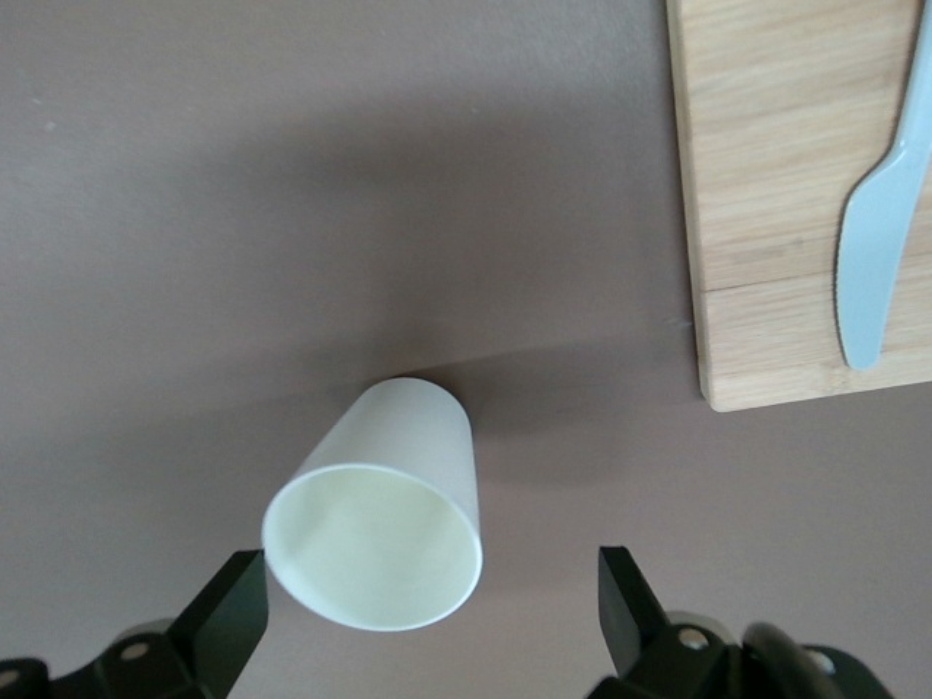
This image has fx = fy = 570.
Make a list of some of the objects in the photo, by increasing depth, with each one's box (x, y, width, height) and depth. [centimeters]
1. wooden cutting board: [668, 0, 264, 411], 19.0 cm
2. light blue knife: [836, 1, 96, 369], 19.8 cm
3. white cup: [262, 379, 220, 252], 22.3 cm

